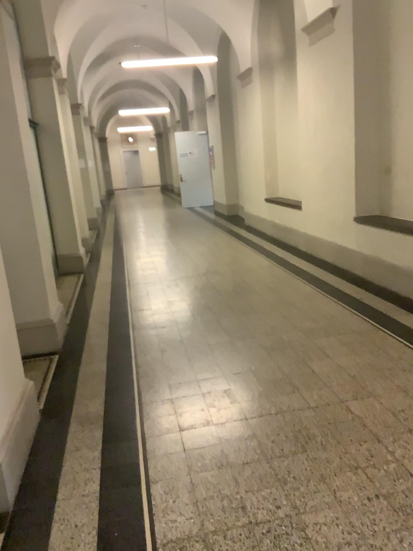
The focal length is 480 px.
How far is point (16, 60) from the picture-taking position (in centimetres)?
390

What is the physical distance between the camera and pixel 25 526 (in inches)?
84.5

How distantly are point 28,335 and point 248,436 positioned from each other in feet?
7.51

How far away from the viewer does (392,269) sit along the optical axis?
4966 millimetres

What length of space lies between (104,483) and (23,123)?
9.30ft

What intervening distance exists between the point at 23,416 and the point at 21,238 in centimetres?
172

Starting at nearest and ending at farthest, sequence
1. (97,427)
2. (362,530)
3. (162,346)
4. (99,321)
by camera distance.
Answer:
(362,530), (97,427), (162,346), (99,321)

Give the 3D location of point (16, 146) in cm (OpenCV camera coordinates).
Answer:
(-151, -103, 382)

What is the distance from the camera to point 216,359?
3665mm

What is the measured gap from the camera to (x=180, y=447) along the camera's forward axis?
2.61m

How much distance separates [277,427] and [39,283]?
237 centimetres

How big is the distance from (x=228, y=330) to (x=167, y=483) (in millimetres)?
2014

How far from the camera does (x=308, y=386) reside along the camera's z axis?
314 centimetres

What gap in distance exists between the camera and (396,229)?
4829 millimetres

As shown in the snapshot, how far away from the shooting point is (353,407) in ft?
9.39

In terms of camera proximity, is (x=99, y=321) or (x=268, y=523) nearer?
(x=268, y=523)

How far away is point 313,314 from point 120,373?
1903mm

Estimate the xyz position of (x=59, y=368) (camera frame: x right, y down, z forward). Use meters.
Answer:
(-1.14, 0.73, 3.77)

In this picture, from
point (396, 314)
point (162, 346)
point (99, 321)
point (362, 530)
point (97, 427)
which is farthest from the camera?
point (99, 321)

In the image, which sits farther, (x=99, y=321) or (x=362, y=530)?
(x=99, y=321)

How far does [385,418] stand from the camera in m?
2.73

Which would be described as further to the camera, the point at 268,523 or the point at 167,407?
the point at 167,407

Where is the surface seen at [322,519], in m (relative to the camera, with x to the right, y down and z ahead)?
(0.49, 1.02, 2.04)
